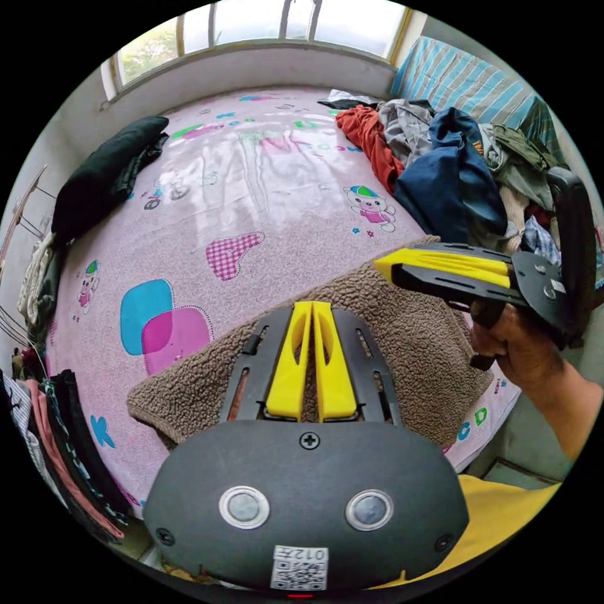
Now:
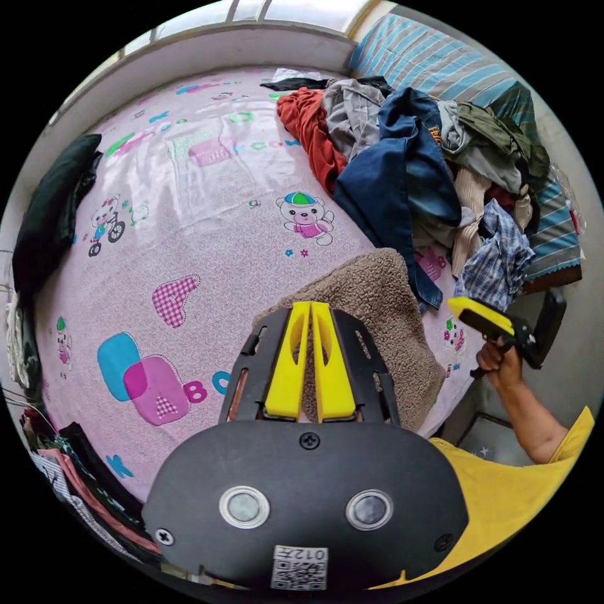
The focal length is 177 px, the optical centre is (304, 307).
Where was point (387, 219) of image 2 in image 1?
[445, 216]
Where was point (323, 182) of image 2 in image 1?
[384, 181]
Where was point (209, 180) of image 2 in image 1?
[278, 164]
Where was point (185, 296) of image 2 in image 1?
[244, 250]
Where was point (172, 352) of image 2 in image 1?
[213, 306]
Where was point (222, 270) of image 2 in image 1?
[288, 234]
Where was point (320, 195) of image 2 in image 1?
[382, 192]
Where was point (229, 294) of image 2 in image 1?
[293, 255]
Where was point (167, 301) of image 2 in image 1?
[222, 253]
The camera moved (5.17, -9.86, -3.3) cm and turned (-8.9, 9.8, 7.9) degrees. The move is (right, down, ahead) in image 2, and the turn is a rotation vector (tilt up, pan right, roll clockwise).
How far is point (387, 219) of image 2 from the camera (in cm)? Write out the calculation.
Same point in image 1: (445, 216)
Lens distortion: too large to triangulate
Depth by eye ≈ 33.3 cm
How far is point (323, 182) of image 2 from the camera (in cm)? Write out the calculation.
Same point in image 1: (384, 181)
Lens distortion: too large to triangulate
Depth by eye ≈ 35.8 cm
